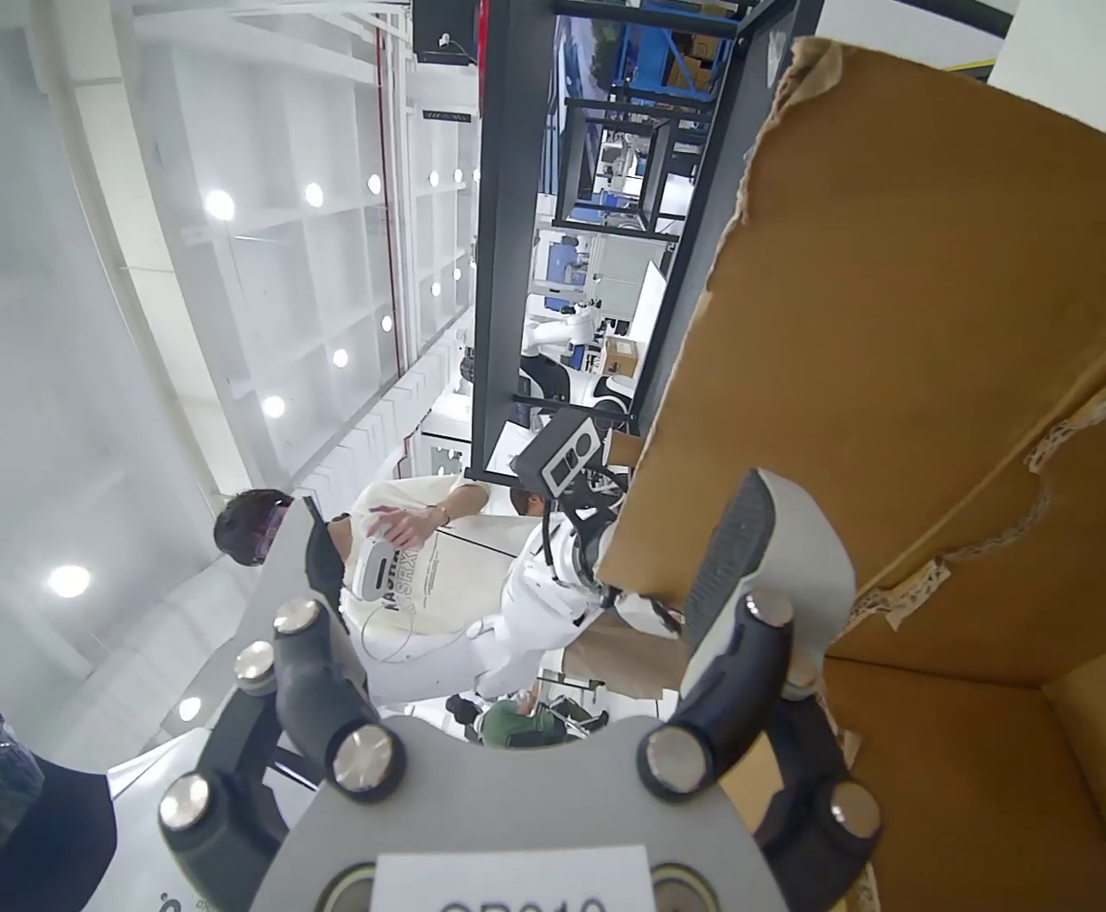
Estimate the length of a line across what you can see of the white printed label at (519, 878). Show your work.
Actual span ≈ 3.1 cm
Edges: (375, 878), (651, 878)
Span in the image = 651 − 375 = 276 px
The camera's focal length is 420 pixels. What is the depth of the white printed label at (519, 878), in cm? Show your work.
Depth = focal length × actual span / span in the image = 420 × 3.1 / 276 = 4.7 cm
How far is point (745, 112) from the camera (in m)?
0.55
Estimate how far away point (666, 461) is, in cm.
17.5
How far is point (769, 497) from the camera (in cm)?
8.5
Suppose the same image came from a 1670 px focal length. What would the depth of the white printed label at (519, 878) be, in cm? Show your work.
Depth = focal length × actual span / span in the image = 1670 × 3.1 / 276 = 18.8 cm
